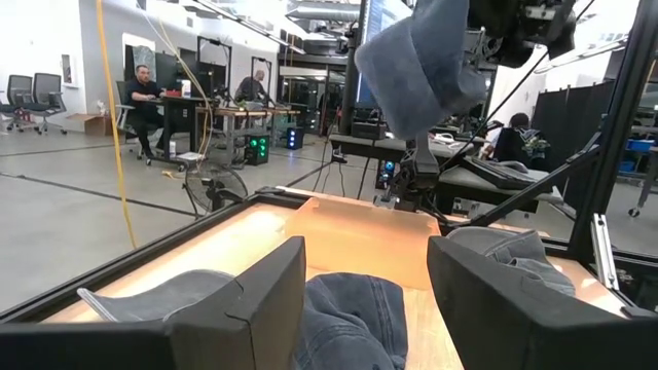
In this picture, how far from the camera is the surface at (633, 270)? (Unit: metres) 0.688 metres
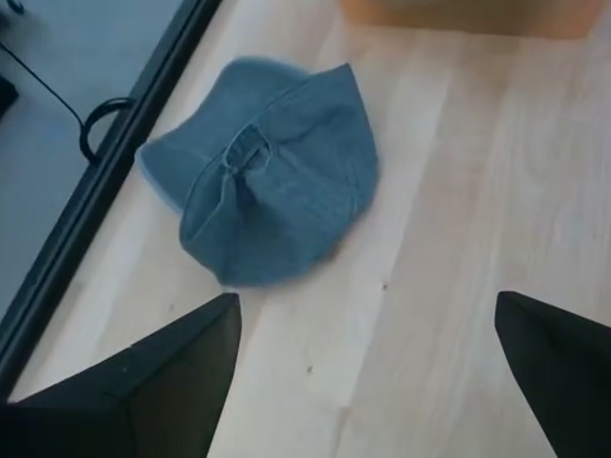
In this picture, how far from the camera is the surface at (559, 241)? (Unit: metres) 0.289 metres
